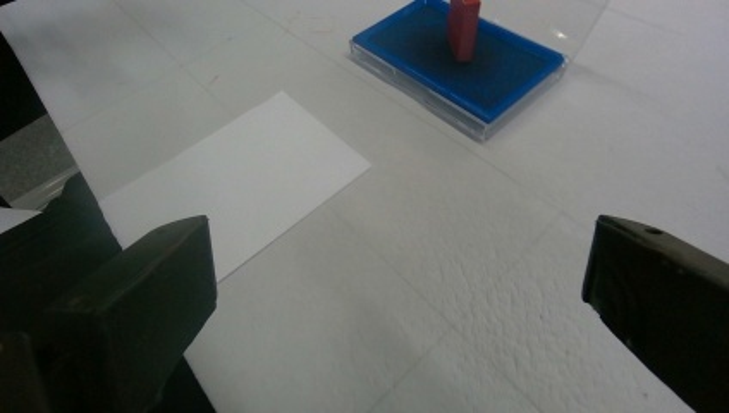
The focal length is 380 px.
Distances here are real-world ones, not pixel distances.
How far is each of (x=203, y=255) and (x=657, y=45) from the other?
34.7 centimetres

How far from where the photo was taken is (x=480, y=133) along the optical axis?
0.240 m

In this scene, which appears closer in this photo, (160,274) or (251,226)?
(160,274)

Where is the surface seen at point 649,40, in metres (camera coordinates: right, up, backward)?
(0.217, 0.126, -0.282)

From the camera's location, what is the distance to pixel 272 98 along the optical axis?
285 millimetres

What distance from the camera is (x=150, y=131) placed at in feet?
0.920

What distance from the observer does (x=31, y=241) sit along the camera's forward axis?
249 mm

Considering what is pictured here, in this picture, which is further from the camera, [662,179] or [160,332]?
[662,179]

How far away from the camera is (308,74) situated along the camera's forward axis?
0.297m

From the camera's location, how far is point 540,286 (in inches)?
7.41

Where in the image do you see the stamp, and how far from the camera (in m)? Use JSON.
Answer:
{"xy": [463, 28], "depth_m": 0.240}

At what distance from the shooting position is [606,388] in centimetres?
16.2

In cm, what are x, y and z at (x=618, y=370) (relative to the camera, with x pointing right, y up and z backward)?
(11.3, -7.3, -16.5)

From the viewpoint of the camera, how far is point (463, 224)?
21.1 cm

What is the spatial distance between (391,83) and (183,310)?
0.795 feet

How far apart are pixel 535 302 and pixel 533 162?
3.52 inches

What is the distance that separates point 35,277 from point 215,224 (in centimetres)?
11.3

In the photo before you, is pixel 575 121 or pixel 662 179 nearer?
pixel 662 179
